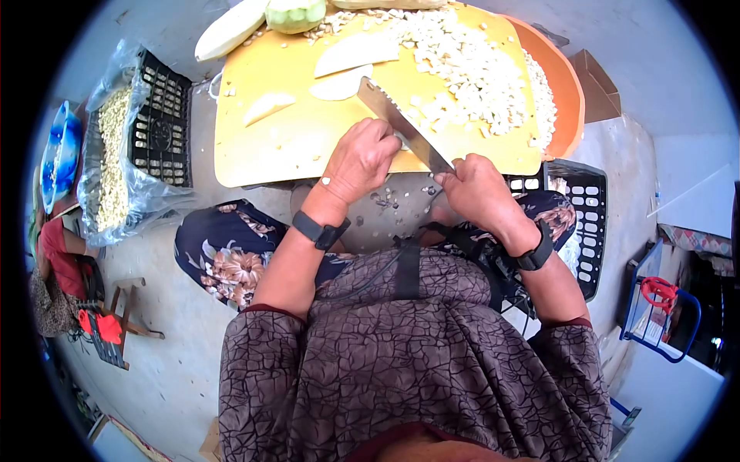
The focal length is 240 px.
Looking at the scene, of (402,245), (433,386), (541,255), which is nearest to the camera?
(433,386)

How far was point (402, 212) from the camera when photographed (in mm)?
678

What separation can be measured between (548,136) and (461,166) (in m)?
0.619

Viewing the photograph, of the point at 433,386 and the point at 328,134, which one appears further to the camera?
the point at 328,134

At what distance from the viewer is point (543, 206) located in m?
0.382

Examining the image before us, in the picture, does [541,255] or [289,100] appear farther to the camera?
[289,100]

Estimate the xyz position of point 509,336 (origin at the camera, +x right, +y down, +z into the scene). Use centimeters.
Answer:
(14.4, 12.1, 24.0)

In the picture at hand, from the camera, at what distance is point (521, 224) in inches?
8.52

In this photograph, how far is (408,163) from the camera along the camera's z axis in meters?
0.353

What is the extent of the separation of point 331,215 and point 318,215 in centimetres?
1.7

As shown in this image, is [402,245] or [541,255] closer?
[541,255]

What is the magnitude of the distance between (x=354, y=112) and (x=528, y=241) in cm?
29.4

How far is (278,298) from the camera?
0.265 m

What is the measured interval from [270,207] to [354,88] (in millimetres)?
433

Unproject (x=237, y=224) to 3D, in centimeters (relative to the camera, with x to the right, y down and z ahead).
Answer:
(-21.9, -1.6, 29.2)

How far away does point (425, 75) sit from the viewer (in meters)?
0.327

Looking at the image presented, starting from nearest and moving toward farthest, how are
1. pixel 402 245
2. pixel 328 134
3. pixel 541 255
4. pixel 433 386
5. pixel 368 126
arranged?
pixel 433 386
pixel 541 255
pixel 368 126
pixel 328 134
pixel 402 245

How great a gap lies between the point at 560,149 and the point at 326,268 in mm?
879

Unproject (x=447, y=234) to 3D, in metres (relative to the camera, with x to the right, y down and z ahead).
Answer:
(0.116, -0.004, 0.467)

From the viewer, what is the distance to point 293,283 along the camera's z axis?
275 mm

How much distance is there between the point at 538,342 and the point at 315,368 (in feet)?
0.869

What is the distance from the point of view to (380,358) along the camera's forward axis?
0.216 meters

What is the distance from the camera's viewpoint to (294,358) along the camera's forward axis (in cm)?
21.4
